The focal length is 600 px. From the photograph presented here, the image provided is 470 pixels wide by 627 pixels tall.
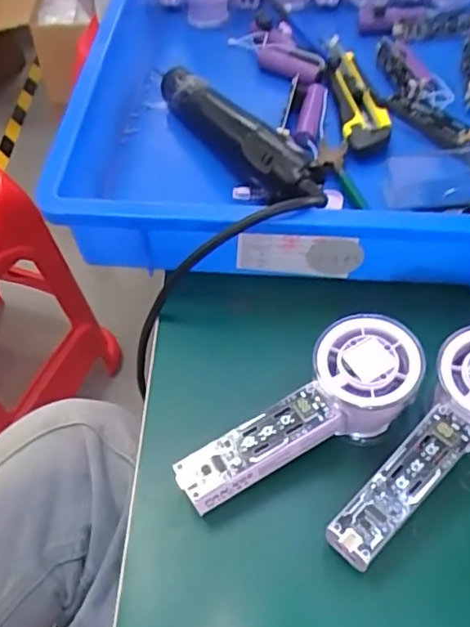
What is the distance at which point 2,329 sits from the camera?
1.46 meters

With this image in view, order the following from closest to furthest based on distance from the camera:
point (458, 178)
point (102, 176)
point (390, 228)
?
point (390, 228), point (458, 178), point (102, 176)

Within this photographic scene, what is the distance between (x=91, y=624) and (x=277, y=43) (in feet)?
1.77

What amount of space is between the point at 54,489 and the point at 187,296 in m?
0.17

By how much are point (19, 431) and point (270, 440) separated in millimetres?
217

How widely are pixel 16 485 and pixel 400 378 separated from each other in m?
0.27

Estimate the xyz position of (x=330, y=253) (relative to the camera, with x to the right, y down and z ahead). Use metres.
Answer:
(0.064, -0.040, 0.406)

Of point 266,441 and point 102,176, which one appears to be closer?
point 266,441

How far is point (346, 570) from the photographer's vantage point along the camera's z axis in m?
0.33

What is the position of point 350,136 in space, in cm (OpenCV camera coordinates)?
(9.4, -14.4, 50.0)

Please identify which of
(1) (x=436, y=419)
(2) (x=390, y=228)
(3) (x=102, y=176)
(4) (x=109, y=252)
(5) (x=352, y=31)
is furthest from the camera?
(5) (x=352, y=31)

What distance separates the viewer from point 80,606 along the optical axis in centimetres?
40.7

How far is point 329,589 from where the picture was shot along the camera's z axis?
32.8cm

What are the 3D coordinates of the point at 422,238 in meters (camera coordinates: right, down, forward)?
(0.114, -0.046, 0.374)

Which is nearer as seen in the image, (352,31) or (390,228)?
(390,228)

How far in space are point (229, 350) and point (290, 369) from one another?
45 mm

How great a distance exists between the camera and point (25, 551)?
39.9 cm

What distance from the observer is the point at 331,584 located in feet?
1.08

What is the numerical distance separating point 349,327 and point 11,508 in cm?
26.5

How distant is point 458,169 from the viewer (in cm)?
46.8

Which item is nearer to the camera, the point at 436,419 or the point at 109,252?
the point at 436,419

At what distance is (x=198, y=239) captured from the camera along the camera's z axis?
0.39m

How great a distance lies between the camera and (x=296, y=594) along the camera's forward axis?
1.084ft
